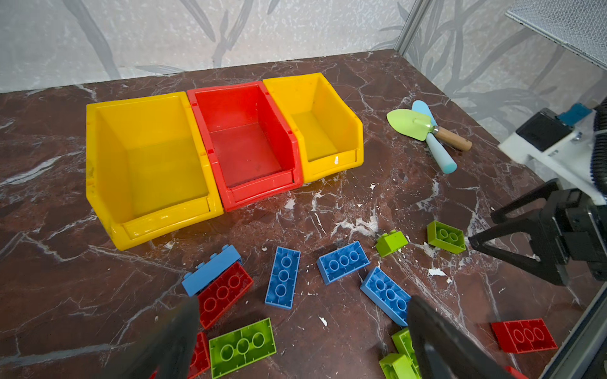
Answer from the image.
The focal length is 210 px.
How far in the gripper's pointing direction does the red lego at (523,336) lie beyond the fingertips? Roughly 0.100 metres.
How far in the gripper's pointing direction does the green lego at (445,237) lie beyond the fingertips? Roughly 0.202 metres.
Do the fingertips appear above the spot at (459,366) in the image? Yes.
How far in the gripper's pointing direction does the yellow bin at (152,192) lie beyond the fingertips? Roughly 0.216 metres.
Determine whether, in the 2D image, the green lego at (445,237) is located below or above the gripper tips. In the 2D image, the green lego at (445,237) is above the gripper tips.
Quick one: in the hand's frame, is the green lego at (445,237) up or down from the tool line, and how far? Go 0.126 metres down.
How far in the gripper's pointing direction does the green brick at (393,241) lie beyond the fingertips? Roughly 0.176 metres.
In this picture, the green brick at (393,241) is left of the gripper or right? The green brick at (393,241)? right.
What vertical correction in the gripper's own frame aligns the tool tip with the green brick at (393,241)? You'd move 0.110 metres down.
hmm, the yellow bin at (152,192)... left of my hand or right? Left for the yellow bin at (152,192).
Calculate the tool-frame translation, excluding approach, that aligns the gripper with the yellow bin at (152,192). Shift 0.215 metres left and 0.056 metres down.
